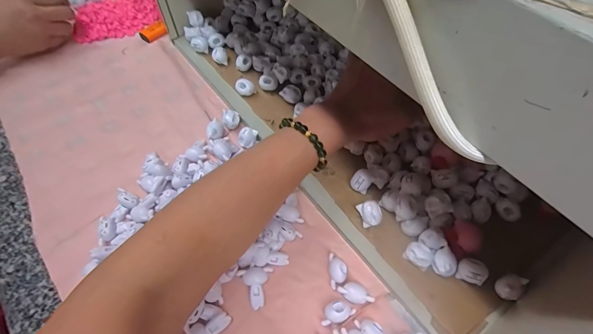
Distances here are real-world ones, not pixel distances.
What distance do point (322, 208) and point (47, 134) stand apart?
0.37 meters

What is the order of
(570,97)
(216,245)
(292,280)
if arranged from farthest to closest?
1. (292,280)
2. (216,245)
3. (570,97)

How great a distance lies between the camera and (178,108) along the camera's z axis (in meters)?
0.46

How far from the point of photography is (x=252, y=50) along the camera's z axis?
0.48 m

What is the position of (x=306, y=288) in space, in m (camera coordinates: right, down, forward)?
(0.011, 0.119, 0.316)

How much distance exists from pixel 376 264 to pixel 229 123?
0.24 meters

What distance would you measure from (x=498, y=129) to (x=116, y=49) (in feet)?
1.86

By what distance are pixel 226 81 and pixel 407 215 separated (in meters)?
0.31

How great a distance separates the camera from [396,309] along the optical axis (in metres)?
0.30

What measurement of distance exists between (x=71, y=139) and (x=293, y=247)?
0.32 meters

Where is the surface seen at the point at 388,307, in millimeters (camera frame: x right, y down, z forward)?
(88, 134, 307)

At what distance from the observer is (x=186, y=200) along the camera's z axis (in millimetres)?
241

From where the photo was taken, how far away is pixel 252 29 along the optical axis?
514 millimetres

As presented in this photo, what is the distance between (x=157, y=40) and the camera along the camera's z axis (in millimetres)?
539

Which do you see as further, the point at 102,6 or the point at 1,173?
the point at 102,6

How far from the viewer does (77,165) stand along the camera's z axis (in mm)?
393

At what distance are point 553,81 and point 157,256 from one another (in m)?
0.22

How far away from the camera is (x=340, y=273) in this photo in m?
0.31

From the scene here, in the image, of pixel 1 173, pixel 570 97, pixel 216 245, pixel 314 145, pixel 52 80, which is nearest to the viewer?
pixel 570 97

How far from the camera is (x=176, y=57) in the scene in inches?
20.51

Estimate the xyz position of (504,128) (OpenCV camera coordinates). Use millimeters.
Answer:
(82, -15, 126)

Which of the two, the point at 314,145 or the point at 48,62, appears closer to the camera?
the point at 314,145

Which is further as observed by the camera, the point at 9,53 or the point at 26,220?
the point at 9,53
